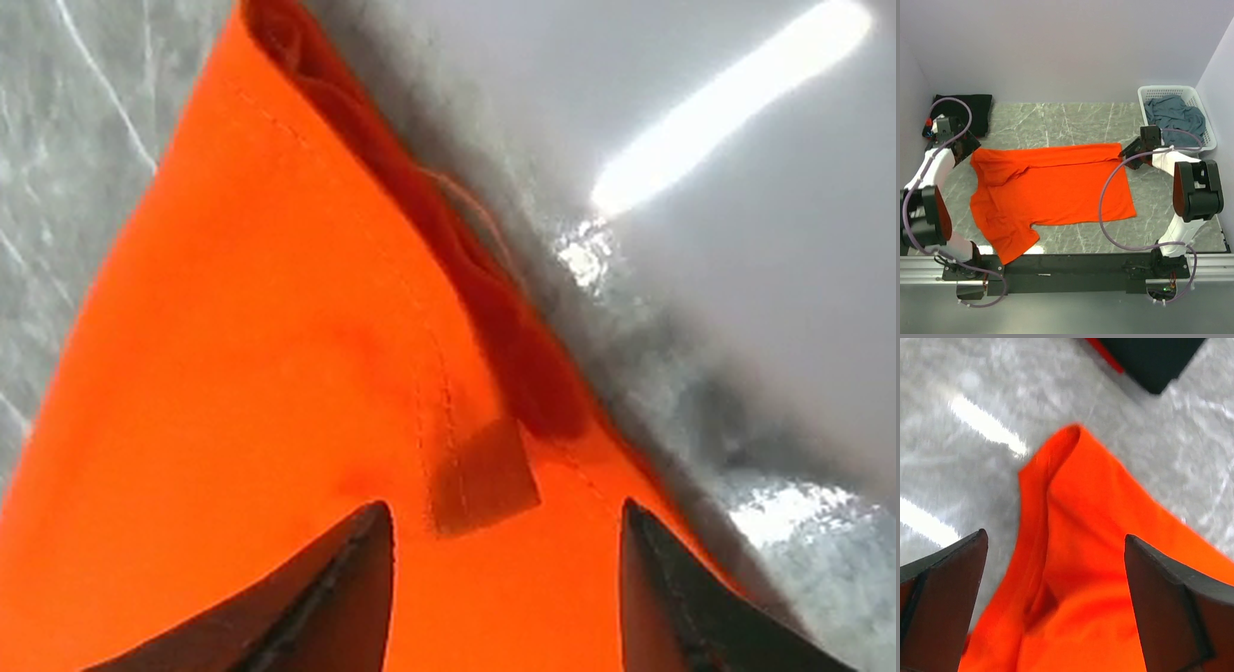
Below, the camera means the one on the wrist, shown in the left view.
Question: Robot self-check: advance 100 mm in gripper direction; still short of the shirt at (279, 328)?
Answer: no

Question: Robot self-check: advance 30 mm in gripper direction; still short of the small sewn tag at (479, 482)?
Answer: no

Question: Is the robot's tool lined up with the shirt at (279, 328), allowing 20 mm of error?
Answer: no

